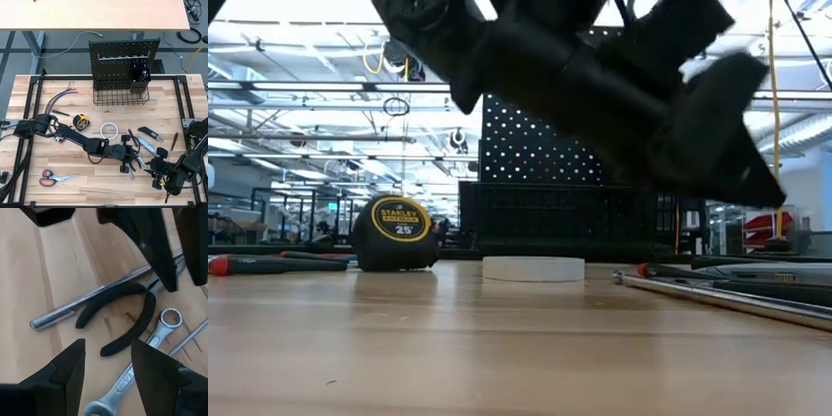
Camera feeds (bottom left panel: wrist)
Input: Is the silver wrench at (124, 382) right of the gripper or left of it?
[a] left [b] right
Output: [b]
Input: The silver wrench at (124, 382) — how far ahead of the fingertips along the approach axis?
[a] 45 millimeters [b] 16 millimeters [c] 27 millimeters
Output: [c]
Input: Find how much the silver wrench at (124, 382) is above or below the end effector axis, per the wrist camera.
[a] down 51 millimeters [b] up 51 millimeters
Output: [a]
